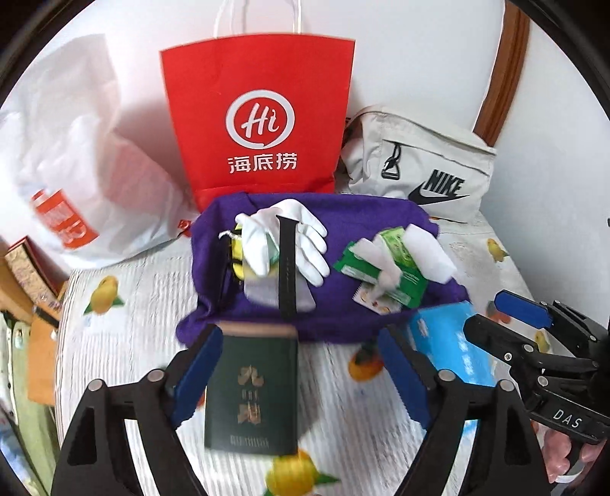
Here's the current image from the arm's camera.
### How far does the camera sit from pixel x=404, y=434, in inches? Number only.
7.8

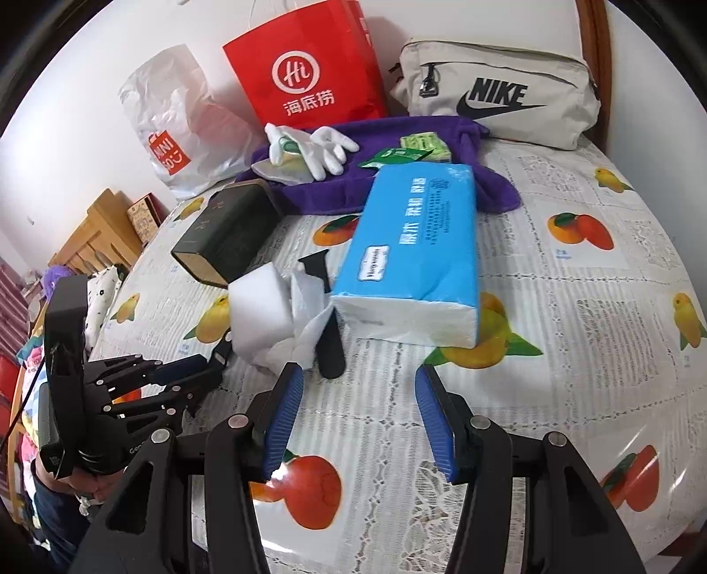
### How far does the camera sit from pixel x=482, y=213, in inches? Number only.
9.7

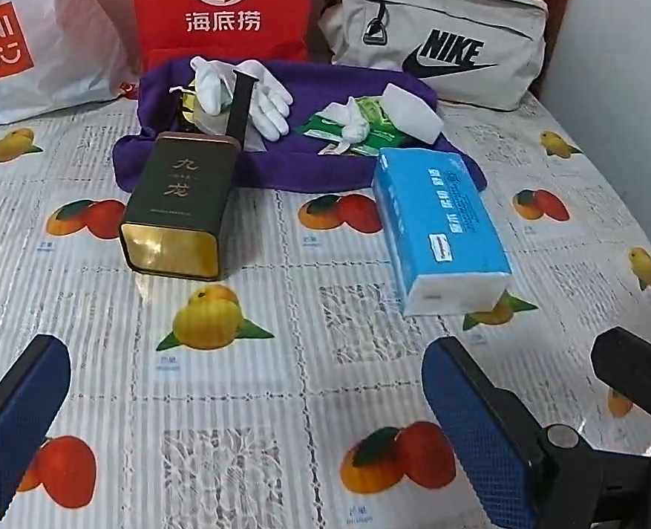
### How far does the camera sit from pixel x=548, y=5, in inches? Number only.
27.4

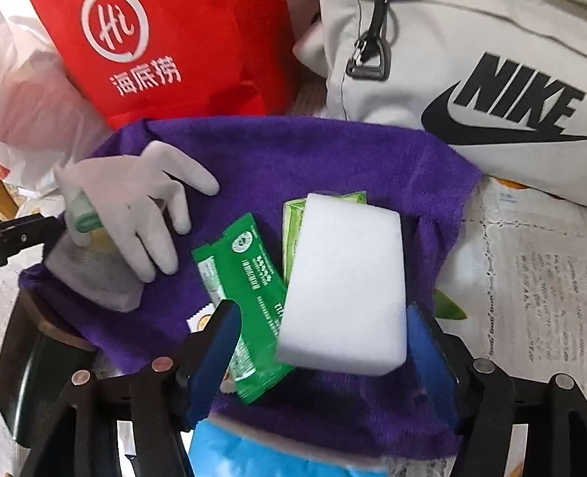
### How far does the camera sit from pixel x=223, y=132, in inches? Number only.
9.8

